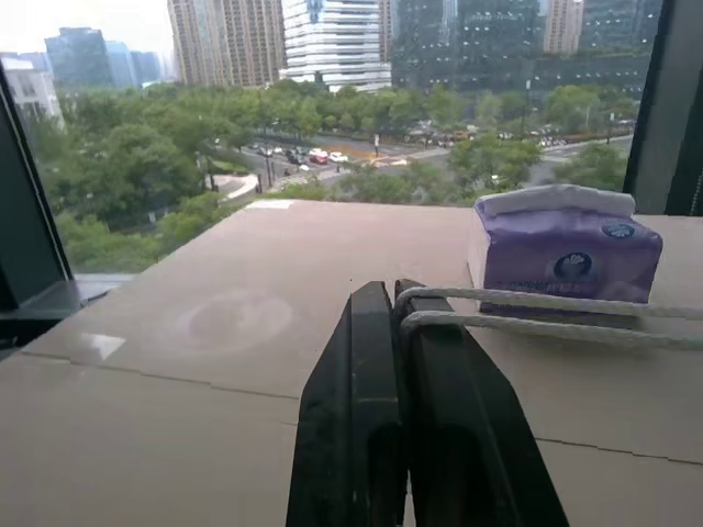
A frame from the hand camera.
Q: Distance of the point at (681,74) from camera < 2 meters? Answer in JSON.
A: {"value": true}
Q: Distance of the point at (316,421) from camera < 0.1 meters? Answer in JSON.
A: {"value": true}
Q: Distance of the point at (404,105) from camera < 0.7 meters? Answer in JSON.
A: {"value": false}
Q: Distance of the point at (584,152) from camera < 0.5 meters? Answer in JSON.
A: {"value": false}
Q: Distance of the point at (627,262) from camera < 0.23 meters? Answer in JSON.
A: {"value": false}
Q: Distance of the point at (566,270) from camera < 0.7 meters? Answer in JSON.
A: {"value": true}
